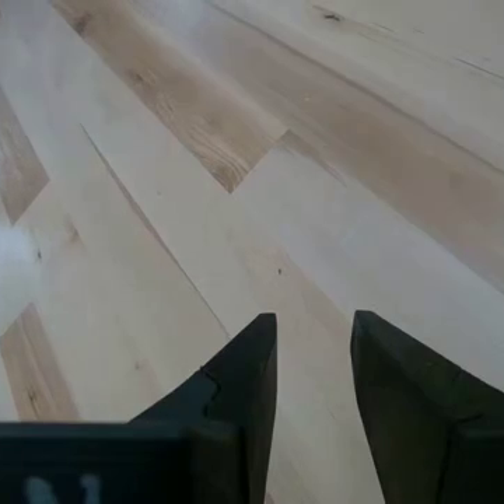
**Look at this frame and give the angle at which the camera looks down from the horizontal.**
approximately 51 deg

